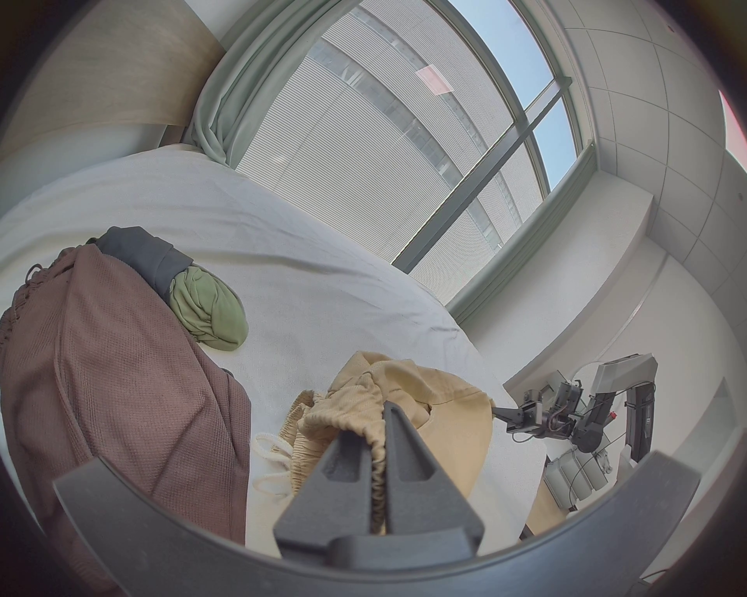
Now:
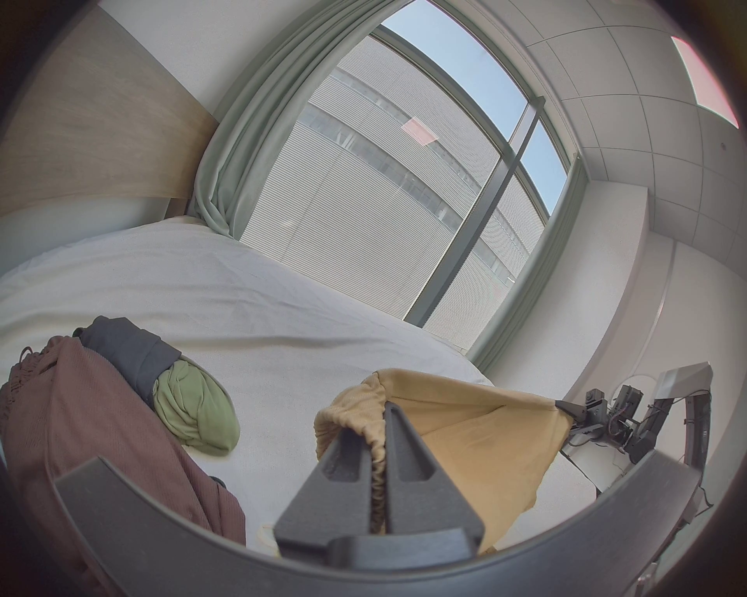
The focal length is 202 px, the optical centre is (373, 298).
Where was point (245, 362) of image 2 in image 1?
[249, 274]
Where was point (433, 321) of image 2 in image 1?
[419, 269]
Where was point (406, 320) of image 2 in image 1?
[394, 264]
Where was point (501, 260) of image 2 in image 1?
[494, 224]
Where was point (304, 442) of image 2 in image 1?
[302, 345]
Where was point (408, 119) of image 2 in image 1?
[424, 65]
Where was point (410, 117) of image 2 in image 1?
[426, 63]
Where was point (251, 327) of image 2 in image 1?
[253, 246]
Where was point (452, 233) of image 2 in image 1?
[449, 188]
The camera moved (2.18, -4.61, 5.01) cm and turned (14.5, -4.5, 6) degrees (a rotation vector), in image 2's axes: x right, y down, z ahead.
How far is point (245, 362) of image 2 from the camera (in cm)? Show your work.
Same point in image 1: (249, 274)
Lens distortion: too large to triangulate
Depth: about 32.6 cm
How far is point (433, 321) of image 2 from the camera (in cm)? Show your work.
Same point in image 1: (419, 269)
Lens distortion: small
Corrected for the turn = (419, 269) rotated by (-14.5, 4.5, -6) degrees = (435, 315)
Disparity in y = 315 - 321 = -6 px, too small to triangulate
Depth: about 153.3 cm
